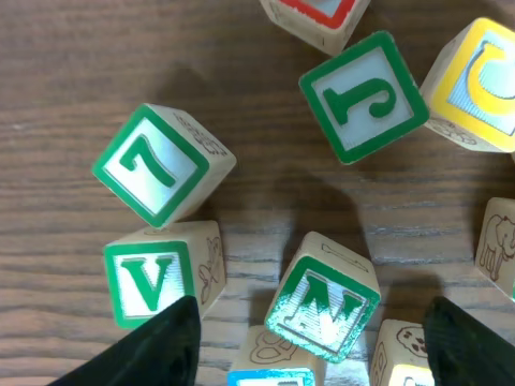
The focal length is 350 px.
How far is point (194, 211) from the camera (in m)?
0.14
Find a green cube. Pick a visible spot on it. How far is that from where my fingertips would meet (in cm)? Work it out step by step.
Where the fingertips would meet: pixel (305, 316), depth ≈ 9.5 cm
Green cube: pixel (361, 90), depth ≈ 10.3 cm
Forward = object depth - fingertip depth = 10.3 - 9.5 = 0.8 cm
Right of the fingertips ≈ 1.6 cm
Down from the fingertips ≈ -6.4 cm
Distance = sqrt(forward^2 + right^2 + down^2) = sqrt(0.8^2 + 1.6^2 + (-6.4)^2) = 6.6 cm
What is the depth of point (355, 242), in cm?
14.0
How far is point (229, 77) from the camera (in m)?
0.14
